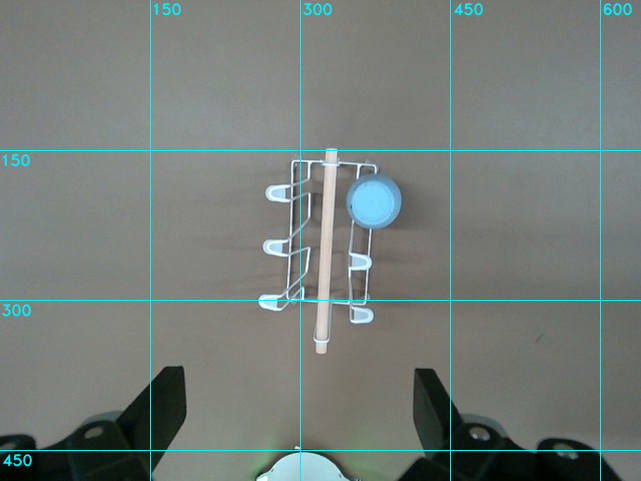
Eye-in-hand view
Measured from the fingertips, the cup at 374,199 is 0.320m away.
